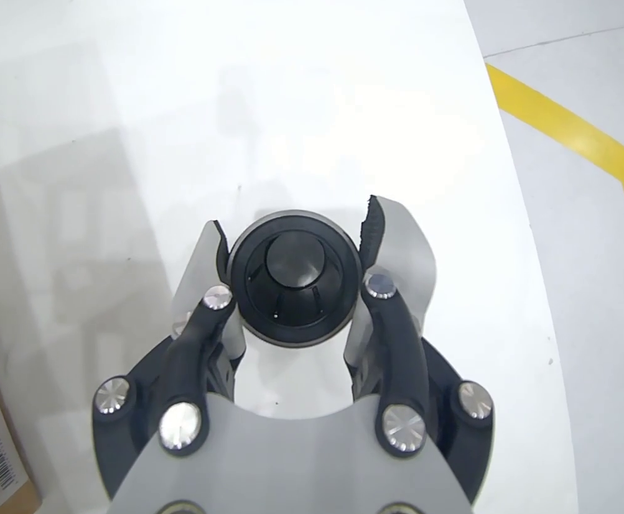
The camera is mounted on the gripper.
What's farther from the viewpoint: pixel x=408, y=374 or pixel x=467, y=187?
pixel x=467, y=187
For my depth test, please say which of pixel x=358, y=413 and pixel x=307, y=93 is the farther object.
pixel x=307, y=93
distance camera pixel x=448, y=30
about 0.163 meters
Guess how far pixel x=389, y=191 is from the lens.
about 0.175 meters
So how far away from us is pixel x=337, y=145 in this picture?
about 0.171 meters
Distance from pixel x=307, y=93 to pixel x=337, y=145?
about 0.036 meters
